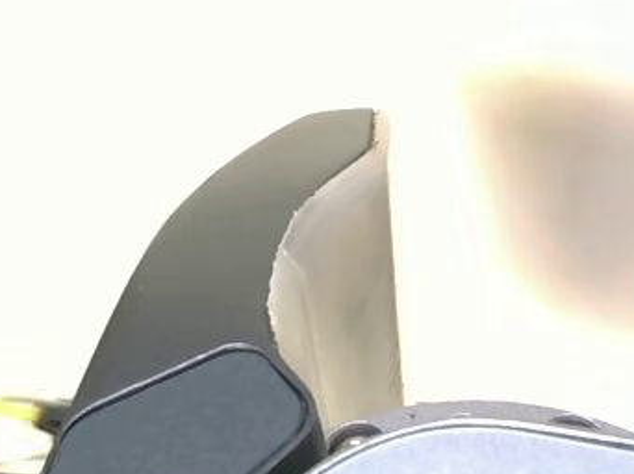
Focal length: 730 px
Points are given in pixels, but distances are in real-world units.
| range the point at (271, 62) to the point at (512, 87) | 10 centimetres |
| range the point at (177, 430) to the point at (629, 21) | 23 centimetres |
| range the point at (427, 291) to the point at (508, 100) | 9 centimetres |
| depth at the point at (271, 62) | 29 centimetres |
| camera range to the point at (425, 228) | 31 centimetres |
